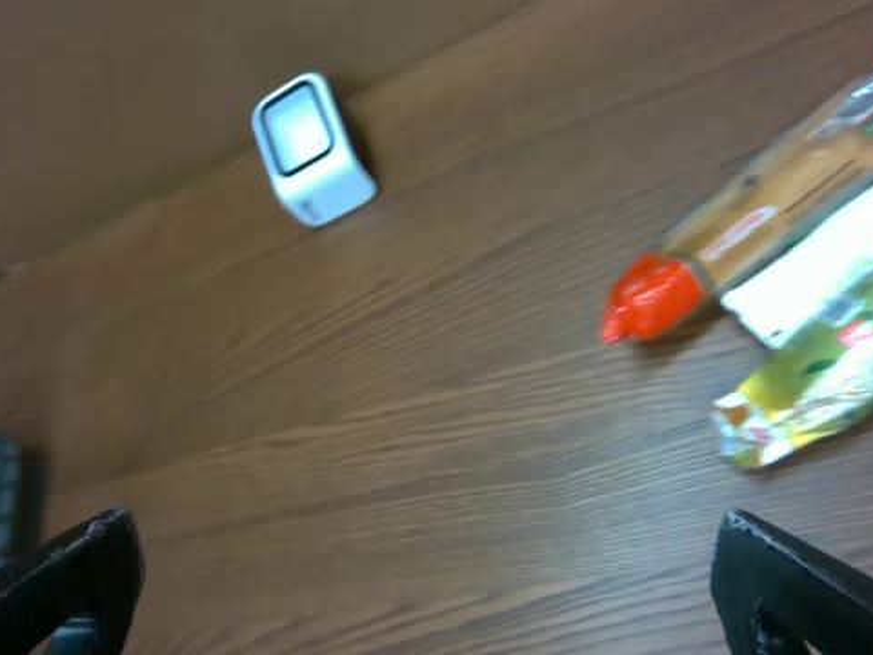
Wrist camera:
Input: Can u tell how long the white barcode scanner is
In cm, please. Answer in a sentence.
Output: The real-world length of the white barcode scanner comes to approximately 14.1 cm.
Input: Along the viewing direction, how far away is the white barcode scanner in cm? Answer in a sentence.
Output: Relative to the camera, the white barcode scanner sits at a depth of 57.9 cm.
